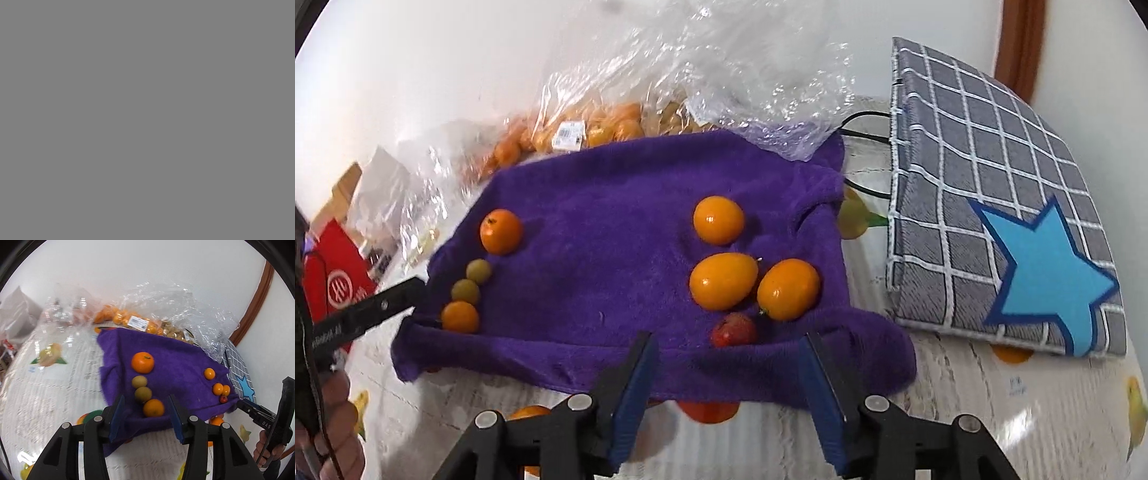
- depth at pixel x=92, y=373 (m): 0.189
- camera range to the small orange near x=153, y=407 (m): 0.151
- range to the purple towel near x=175, y=358 (m): 0.302
- closer: pixel x=108, y=433 or pixel x=56, y=372: pixel x=108, y=433
- distance from camera to pixel x=91, y=427 (m): 0.063
